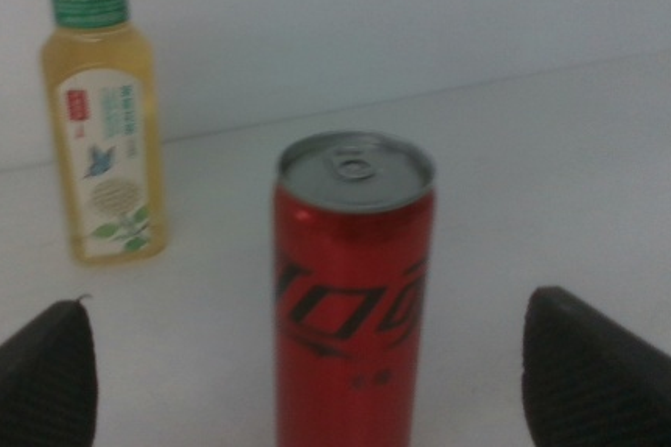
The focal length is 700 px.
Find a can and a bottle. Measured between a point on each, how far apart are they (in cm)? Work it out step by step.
Can: at (354, 195), depth ≈ 23.7 cm
Bottle: at (94, 50), depth ≈ 38.5 cm
Difference across the image ≈ 14.6 cm
Depth difference = 38.5 - 23.7 = 14.8 cm
Total distance = √(difference across the image² + depth difference²) = √(14.6² + 14.8²) = 20.8 cm
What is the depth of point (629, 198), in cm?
50.5
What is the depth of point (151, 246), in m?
0.449
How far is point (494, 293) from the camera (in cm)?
41.5
